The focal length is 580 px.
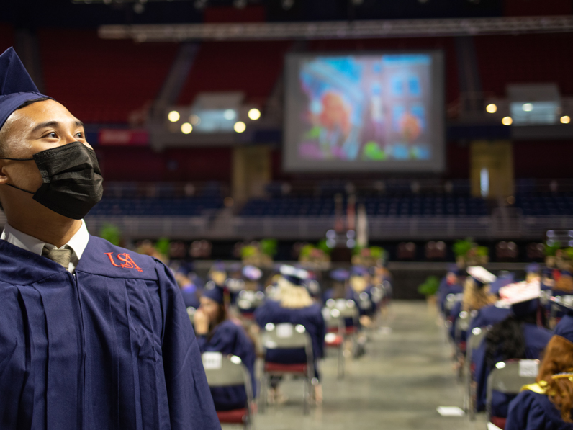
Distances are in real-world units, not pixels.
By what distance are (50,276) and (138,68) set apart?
81.6ft

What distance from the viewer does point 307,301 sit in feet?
22.1

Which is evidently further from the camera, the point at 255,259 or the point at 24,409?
the point at 255,259

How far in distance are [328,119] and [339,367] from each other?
35.2 ft

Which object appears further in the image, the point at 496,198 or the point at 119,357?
the point at 496,198

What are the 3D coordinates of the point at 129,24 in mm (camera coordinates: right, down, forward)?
(-5022, -6088, 18444)

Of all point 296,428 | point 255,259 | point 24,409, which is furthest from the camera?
point 255,259

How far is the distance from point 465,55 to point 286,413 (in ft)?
69.5

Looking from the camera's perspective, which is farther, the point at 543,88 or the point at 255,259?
the point at 543,88

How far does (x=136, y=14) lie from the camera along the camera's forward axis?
24428 millimetres

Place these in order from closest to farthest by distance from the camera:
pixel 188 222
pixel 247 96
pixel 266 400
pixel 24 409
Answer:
pixel 24 409
pixel 266 400
pixel 188 222
pixel 247 96

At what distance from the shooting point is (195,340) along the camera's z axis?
1377 mm

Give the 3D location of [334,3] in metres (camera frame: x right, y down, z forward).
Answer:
(2.04, -9.03, 24.84)

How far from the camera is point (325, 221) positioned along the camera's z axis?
63.0ft

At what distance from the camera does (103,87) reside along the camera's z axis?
23.7m

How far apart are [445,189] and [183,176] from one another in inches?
420

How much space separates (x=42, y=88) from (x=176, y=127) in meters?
5.09

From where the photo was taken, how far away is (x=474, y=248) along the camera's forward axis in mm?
15571

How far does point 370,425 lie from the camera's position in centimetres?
537

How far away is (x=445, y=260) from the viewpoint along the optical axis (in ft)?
60.7

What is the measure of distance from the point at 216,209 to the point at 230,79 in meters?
6.11

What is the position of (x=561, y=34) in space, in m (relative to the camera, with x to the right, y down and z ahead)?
(11.00, -7.21, 23.48)

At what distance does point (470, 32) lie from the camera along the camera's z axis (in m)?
20.9
